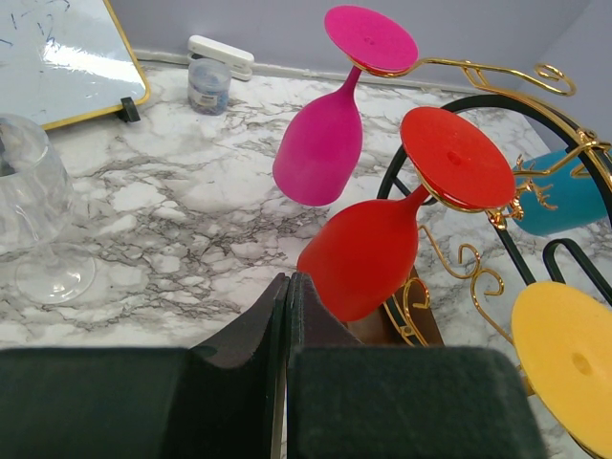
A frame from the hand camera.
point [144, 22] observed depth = 559 mm.
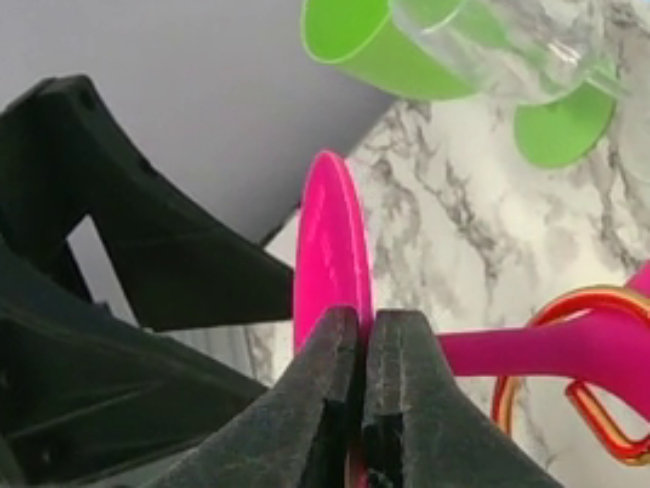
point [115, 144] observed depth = 348 mm.
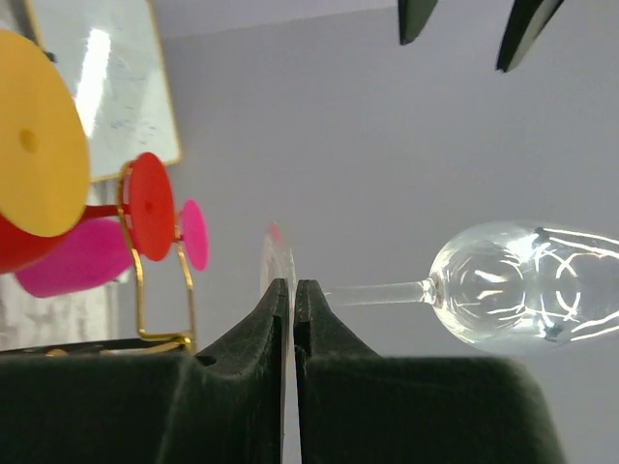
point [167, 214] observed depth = 284 mm.
